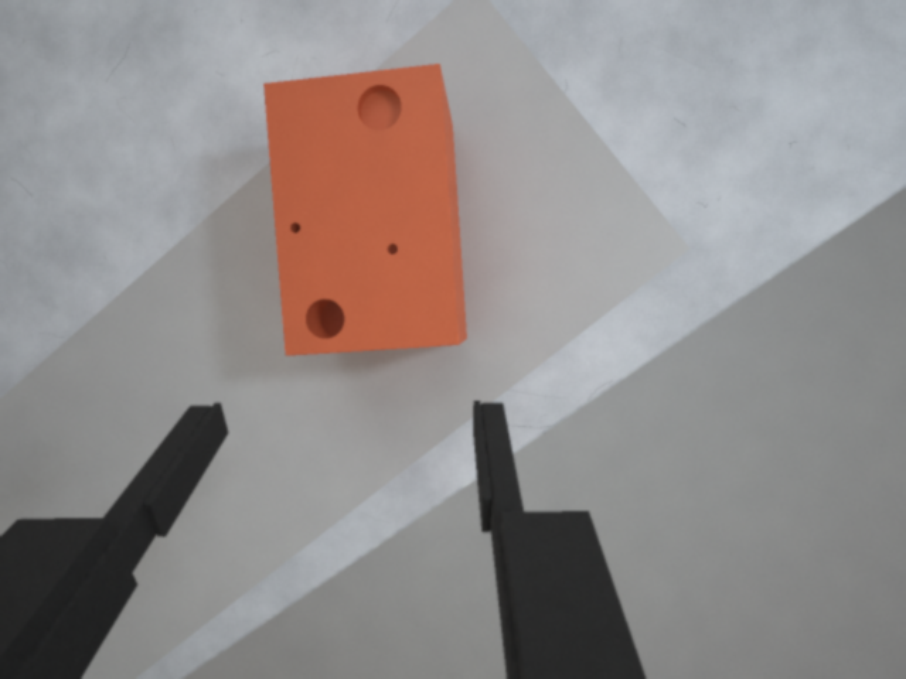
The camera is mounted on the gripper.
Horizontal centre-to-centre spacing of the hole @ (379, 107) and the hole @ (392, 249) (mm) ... 66
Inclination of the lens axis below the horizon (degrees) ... 85
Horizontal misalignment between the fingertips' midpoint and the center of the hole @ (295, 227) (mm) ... 90
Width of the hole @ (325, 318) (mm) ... 19
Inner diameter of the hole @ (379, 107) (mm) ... 21
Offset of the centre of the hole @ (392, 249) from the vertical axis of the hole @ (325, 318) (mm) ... 47
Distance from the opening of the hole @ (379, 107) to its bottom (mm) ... 6
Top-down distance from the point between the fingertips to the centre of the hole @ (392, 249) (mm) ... 60
